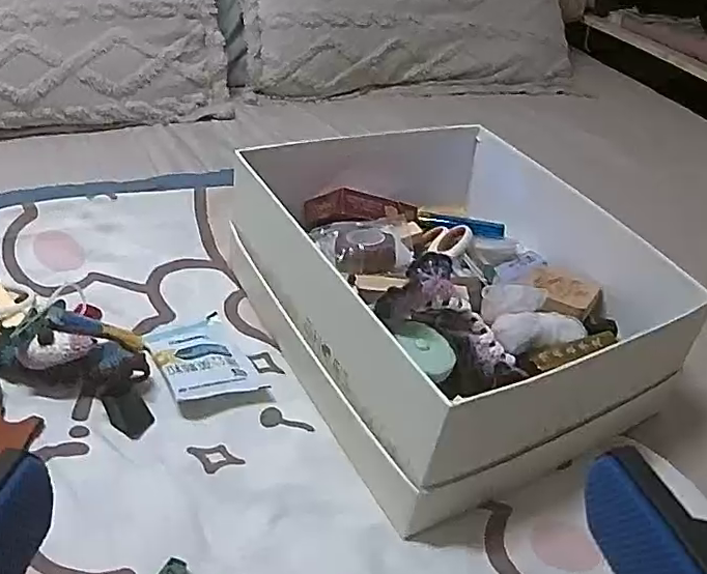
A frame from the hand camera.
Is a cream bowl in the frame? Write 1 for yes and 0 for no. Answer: 0
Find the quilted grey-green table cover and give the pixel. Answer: not in frame
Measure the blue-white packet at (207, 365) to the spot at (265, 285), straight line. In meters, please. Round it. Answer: 0.08 m
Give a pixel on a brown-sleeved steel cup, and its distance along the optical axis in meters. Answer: brown-sleeved steel cup not visible
